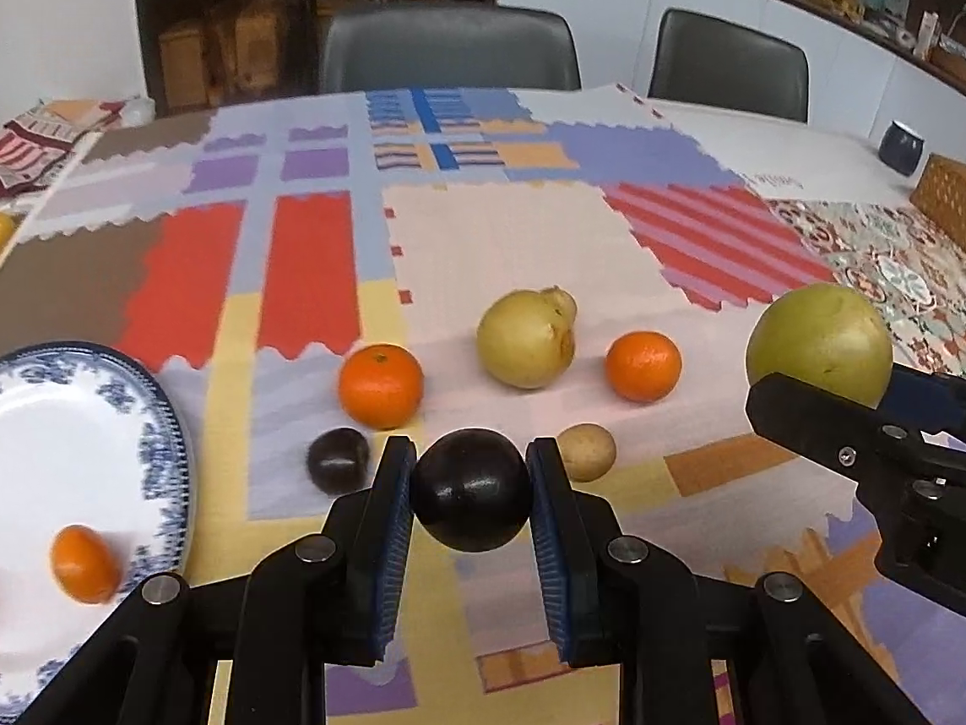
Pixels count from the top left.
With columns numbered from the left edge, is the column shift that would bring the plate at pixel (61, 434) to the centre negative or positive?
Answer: positive
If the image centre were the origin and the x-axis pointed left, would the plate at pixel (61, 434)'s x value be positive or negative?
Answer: positive
